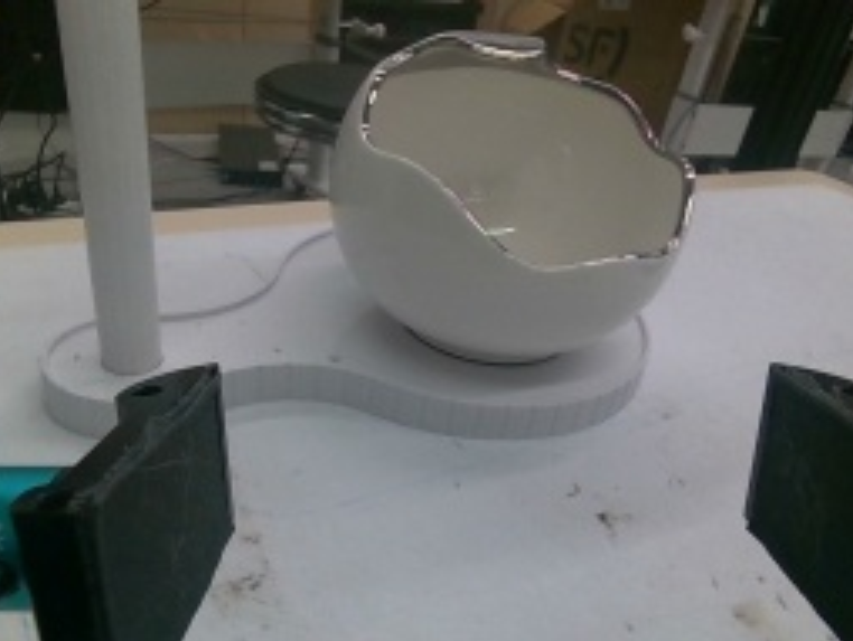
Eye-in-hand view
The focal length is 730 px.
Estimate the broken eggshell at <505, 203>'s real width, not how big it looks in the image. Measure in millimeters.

approx. 125 mm

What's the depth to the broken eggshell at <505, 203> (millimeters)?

approx. 337 mm

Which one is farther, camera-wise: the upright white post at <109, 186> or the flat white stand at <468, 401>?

the flat white stand

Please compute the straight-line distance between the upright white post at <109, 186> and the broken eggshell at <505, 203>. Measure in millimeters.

approx. 181 mm

